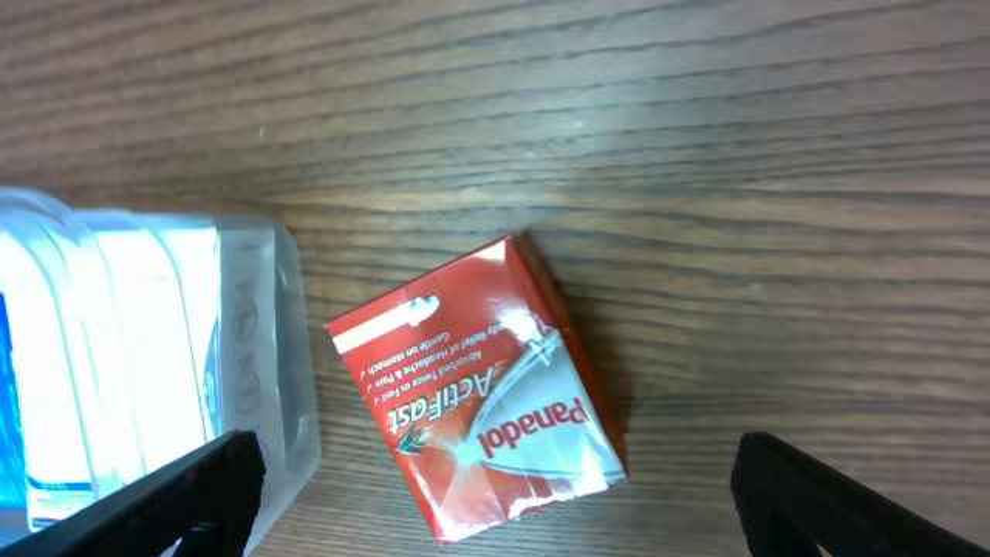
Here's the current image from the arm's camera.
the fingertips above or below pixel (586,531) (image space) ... above
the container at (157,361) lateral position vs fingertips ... left by 11 cm
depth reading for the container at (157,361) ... 16 cm
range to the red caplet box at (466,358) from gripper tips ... 6 cm
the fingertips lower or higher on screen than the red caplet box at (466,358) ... lower
